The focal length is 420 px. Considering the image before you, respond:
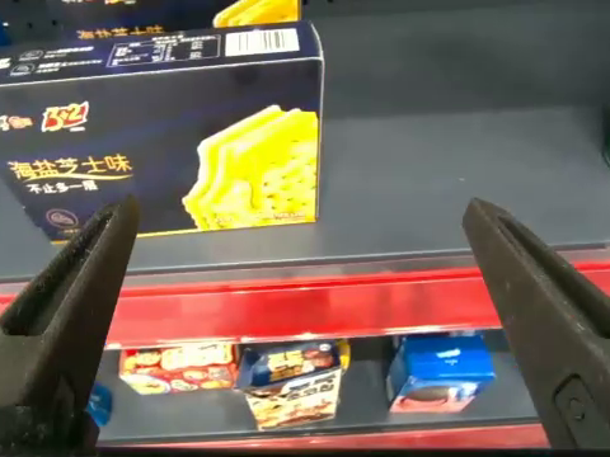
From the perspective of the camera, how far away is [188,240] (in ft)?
0.770

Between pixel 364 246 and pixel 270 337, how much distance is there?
0.075 metres

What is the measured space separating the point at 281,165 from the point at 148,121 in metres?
0.066

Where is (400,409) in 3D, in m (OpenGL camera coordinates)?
(0.122, -0.234, -0.545)

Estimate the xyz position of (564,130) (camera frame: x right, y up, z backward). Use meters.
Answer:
(0.177, 0.067, -0.301)

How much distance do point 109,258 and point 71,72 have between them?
0.105m

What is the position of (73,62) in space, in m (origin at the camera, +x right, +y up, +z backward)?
(-0.097, 0.069, -0.166)

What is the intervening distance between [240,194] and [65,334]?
0.488ft

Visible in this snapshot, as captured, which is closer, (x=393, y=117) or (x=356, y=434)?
(x=393, y=117)

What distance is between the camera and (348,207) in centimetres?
25.5

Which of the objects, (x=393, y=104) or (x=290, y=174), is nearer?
(x=290, y=174)

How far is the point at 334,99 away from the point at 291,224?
12.6cm

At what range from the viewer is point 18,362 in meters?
0.067

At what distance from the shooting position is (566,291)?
0.095 meters

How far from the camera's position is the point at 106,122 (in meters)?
0.175

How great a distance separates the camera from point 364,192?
0.263m

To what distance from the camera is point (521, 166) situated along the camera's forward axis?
10.98 inches

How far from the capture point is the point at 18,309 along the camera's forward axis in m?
0.077

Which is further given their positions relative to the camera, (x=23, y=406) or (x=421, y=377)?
(x=421, y=377)

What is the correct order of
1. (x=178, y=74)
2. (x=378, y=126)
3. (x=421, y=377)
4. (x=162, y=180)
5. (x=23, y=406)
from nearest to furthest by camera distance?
(x=23, y=406), (x=178, y=74), (x=162, y=180), (x=378, y=126), (x=421, y=377)

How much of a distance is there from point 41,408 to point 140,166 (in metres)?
0.147

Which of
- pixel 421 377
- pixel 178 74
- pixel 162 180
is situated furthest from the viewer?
pixel 421 377

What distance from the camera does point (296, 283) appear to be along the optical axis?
225 millimetres
